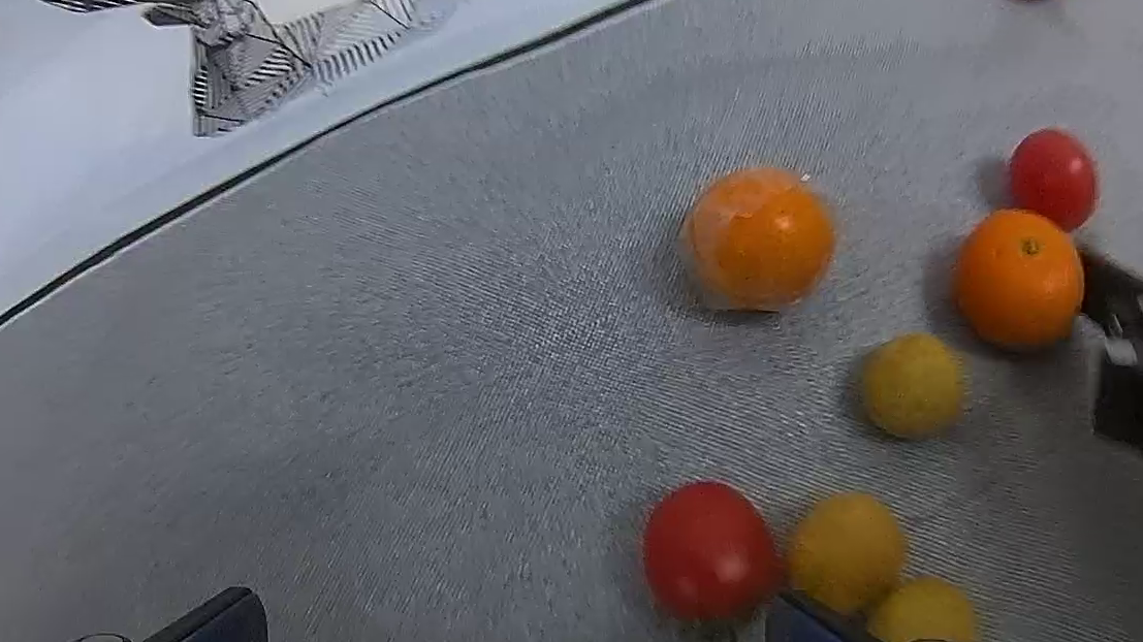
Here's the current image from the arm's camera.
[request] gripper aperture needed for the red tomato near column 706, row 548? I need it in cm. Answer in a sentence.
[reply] The estimated width of the red tomato near column 706, row 548 is 2.8 centimeters.
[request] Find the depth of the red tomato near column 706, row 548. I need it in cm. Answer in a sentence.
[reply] The red tomato near column 706, row 548 appears at a camera distance of 15.7 centimeters.
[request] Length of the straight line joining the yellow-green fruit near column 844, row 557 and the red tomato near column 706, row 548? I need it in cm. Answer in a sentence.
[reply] The yellow-green fruit near column 844, row 557 and the red tomato near column 706, row 548 sit about 3.1 centimeters from each other.
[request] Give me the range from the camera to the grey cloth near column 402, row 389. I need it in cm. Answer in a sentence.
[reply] The grey cloth near column 402, row 389 is at a depth of 21.0 centimeters.
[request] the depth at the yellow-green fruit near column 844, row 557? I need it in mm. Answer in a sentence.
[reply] The estimated depth of the yellow-green fruit near column 844, row 557 from the camera is 152 millimeters.
